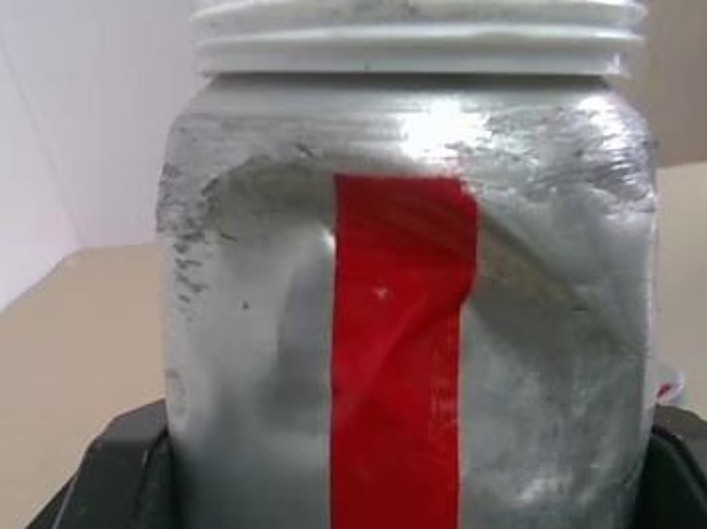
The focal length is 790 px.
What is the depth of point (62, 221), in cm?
76.9
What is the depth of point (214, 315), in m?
0.07
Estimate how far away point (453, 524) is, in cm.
6.8
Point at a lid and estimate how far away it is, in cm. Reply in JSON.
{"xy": [393, 18], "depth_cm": 6.2}
